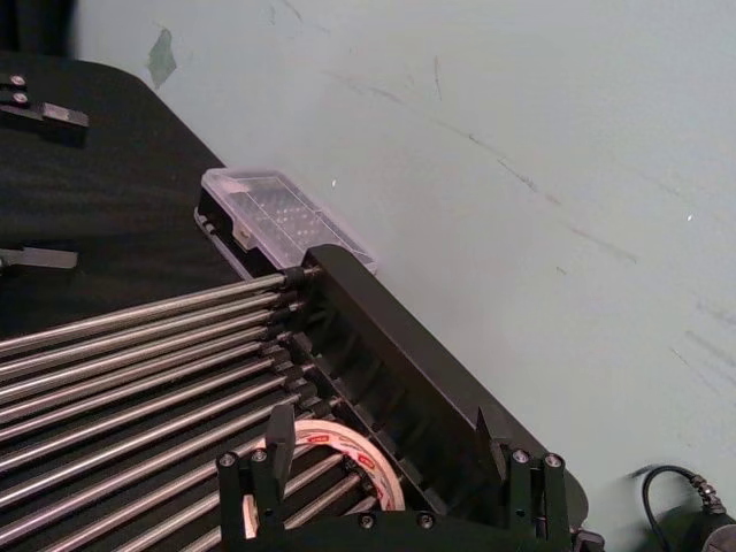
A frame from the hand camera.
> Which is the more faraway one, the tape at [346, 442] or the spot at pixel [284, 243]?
the spot at pixel [284, 243]
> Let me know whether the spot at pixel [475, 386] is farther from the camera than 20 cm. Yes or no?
yes
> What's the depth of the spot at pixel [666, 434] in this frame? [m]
about 0.269 m
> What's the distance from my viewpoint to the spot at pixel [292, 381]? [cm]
about 30.7 cm
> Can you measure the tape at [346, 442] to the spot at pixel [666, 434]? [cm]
about 19.2 cm
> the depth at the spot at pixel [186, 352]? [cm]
about 27.3 cm
